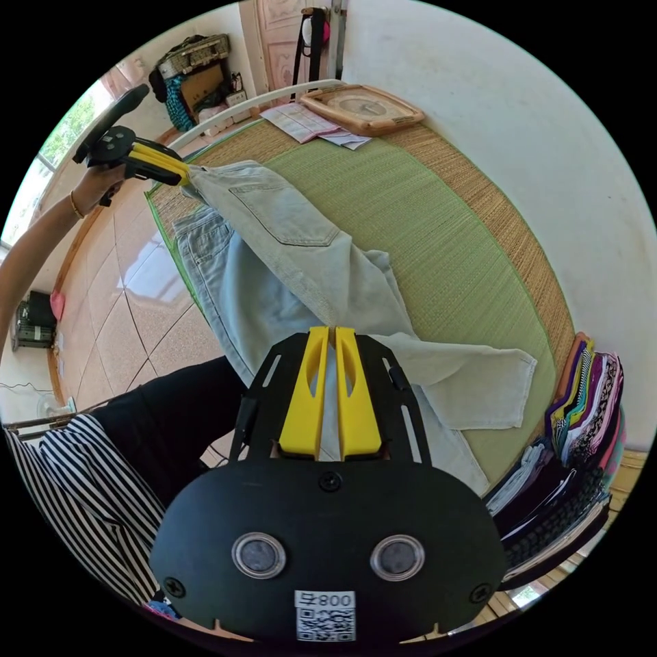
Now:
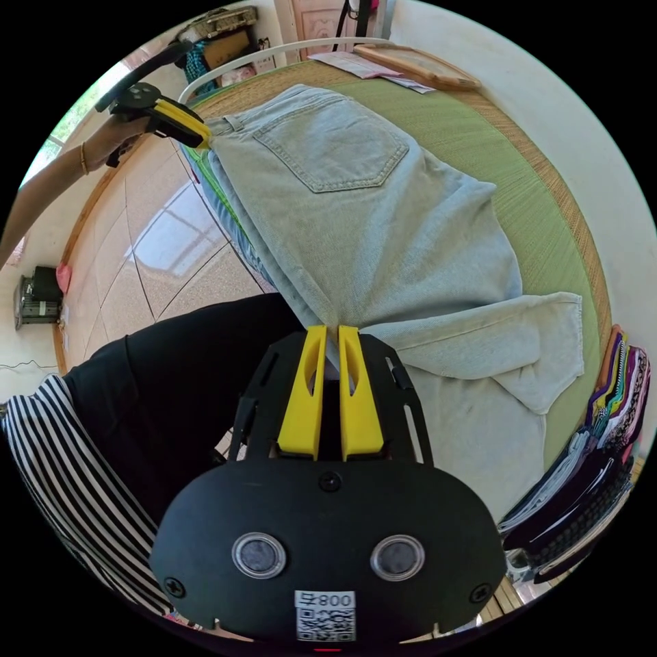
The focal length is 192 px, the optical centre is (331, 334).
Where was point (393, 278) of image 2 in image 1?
hidden
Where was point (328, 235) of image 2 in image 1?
[259, 322]
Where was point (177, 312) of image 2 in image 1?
[167, 349]
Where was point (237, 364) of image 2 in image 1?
[213, 402]
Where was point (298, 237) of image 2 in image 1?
[240, 325]
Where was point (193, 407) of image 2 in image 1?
[186, 430]
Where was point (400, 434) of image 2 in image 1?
on the gripper
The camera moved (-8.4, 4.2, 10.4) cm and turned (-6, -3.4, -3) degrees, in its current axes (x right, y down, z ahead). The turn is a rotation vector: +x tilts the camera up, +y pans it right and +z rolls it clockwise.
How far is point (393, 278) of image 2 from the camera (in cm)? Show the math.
Match in image 1: hidden, so can't triangulate
Depth by eye ≈ 16.6 cm
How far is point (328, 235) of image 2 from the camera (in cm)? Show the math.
Match in image 1: (259, 322)
Lens distortion: too large to triangulate
Depth by eye ≈ 16.6 cm
